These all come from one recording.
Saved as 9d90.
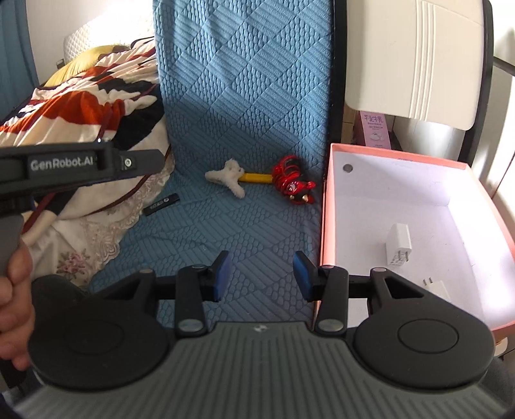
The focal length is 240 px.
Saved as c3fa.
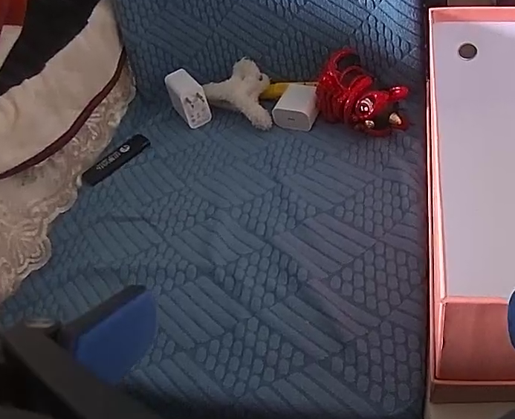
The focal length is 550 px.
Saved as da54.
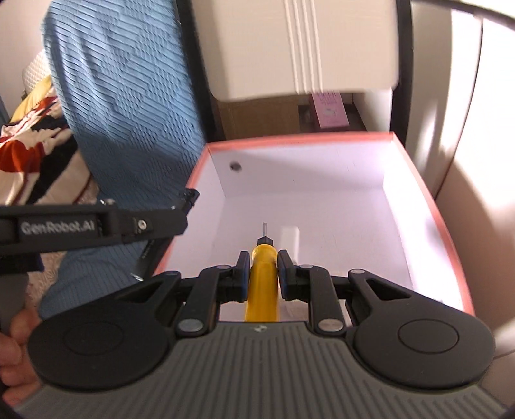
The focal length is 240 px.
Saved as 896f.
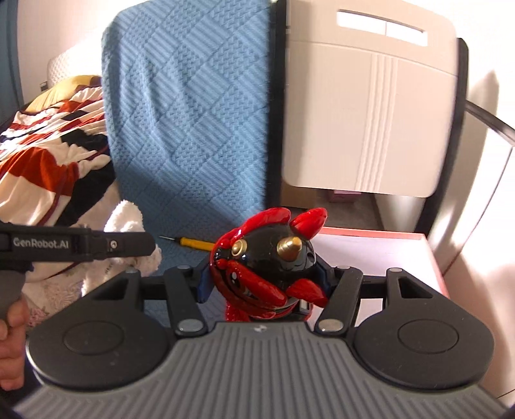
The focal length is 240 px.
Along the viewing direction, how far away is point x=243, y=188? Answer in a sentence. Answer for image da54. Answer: In camera coordinates, point x=243, y=188 has a depth of 42.3 centimeters.
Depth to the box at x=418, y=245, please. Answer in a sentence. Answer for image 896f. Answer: The camera is separated from the box at x=418, y=245 by 36.7 centimeters.
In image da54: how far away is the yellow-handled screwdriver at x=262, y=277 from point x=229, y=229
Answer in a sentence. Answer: The yellow-handled screwdriver at x=262, y=277 lies at a distance from point x=229, y=229 of about 27.7 centimeters.
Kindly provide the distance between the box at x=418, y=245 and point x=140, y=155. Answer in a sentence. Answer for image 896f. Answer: distance from the box at x=418, y=245 to point x=140, y=155 is roughly 57.0 centimeters
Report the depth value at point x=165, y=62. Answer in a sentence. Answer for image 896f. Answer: Point x=165, y=62 is at a depth of 33.5 centimeters.
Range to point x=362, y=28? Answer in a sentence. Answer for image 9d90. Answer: The scene depth at point x=362, y=28 is 28.1 centimeters.
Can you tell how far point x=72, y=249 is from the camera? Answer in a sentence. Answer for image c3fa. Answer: The z-distance from the camera to point x=72, y=249 is 50.5 centimeters.
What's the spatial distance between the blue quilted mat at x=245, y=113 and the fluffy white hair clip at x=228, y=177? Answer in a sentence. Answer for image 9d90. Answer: The direct distance between the blue quilted mat at x=245, y=113 and the fluffy white hair clip at x=228, y=177 works out to 13.3 centimeters.
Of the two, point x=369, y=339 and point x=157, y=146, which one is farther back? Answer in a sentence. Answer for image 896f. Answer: Of point x=369, y=339 and point x=157, y=146, the more distant from the viewpoint is point x=157, y=146.
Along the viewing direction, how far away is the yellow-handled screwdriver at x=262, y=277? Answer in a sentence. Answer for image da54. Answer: Seen from the camera, the yellow-handled screwdriver at x=262, y=277 lies at a depth of 11.2 centimeters.
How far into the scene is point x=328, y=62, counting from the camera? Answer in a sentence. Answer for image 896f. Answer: The distance from the camera to point x=328, y=62 is 28.8 centimeters.
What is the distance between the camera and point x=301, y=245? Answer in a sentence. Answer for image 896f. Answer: The distance between the lens and point x=301, y=245 is 10.7 centimeters.
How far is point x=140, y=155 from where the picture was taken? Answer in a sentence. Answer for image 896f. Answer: Point x=140, y=155 is at a depth of 43.5 centimeters.
